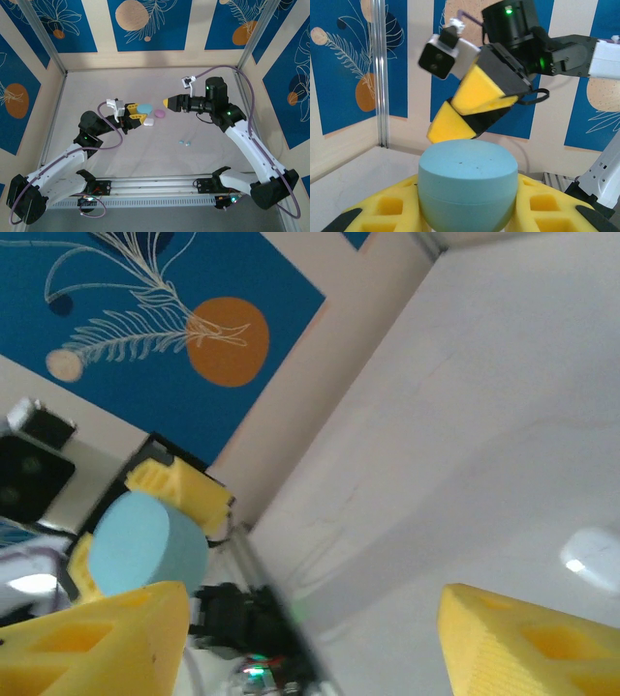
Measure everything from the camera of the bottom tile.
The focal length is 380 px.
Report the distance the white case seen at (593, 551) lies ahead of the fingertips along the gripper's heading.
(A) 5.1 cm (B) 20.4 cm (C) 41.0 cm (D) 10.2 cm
B
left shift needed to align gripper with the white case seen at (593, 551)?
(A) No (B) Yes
A
